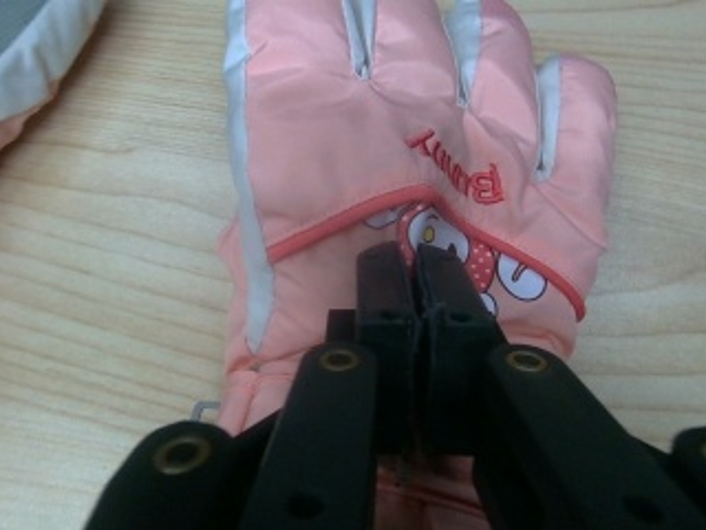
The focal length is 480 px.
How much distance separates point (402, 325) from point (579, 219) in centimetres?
5.3

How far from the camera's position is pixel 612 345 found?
0.429 feet

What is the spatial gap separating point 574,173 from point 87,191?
0.14 m

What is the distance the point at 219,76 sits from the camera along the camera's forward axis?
0.17 m

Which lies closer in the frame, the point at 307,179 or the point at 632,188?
the point at 307,179

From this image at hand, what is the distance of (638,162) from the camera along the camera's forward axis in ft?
0.49

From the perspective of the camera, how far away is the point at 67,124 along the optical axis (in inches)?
6.49

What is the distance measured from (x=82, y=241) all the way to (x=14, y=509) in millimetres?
76

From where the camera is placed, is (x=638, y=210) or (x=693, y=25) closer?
(x=638, y=210)

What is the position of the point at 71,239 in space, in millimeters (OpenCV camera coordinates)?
(-88, -8, 151)

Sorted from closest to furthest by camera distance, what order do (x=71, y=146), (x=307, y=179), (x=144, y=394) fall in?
(x=307, y=179)
(x=144, y=394)
(x=71, y=146)

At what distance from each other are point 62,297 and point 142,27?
0.340 feet

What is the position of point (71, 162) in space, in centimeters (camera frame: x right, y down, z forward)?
(-9.4, -3.4, 16.0)

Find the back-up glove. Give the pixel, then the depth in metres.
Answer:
(409, 166), 0.099 metres

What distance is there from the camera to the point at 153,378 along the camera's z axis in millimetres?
135

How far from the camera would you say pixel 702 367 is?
0.13 meters

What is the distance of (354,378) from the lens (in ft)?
0.22

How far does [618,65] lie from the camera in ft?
0.53
